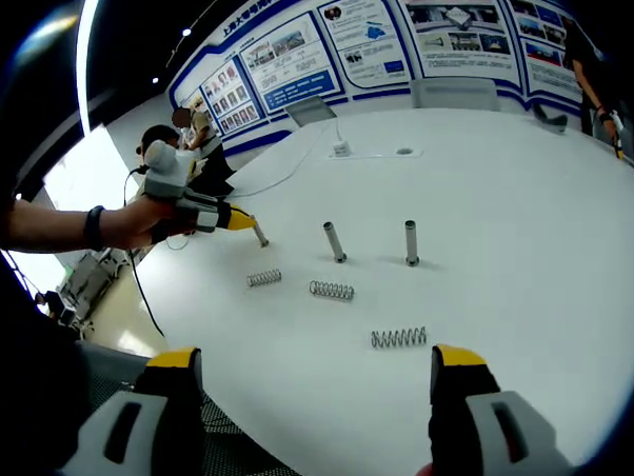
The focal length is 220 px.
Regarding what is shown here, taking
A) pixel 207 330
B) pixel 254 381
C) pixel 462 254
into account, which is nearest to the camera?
pixel 254 381

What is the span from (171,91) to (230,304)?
489.7 cm

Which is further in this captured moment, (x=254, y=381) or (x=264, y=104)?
(x=264, y=104)

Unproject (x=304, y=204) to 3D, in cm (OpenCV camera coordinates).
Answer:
(-2.4, -6.6, 43.8)

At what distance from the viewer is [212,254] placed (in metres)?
0.42

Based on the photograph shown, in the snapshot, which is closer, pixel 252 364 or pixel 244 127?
pixel 252 364

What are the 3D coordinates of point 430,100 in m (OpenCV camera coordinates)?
(0.523, -0.645, 0.788)

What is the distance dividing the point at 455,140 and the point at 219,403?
711 mm

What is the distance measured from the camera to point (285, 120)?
2595 millimetres

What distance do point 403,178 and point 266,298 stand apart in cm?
32.3

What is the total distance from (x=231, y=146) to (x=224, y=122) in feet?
1.57

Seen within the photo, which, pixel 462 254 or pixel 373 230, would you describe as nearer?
pixel 462 254

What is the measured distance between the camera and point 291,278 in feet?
0.97

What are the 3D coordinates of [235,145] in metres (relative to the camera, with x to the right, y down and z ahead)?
(-1.383, -1.578, 3.367)

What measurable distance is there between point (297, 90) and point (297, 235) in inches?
99.09

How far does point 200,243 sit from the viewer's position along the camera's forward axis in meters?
0.48

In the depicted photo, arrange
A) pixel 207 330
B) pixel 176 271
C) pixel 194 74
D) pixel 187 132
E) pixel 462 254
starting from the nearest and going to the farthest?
pixel 462 254, pixel 207 330, pixel 176 271, pixel 187 132, pixel 194 74

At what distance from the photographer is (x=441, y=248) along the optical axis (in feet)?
0.80

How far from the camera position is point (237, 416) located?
0.16 meters

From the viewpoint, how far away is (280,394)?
175 mm

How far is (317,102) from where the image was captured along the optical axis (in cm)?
161.5

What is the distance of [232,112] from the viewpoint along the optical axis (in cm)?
284.3

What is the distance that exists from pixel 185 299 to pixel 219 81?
136.01 inches
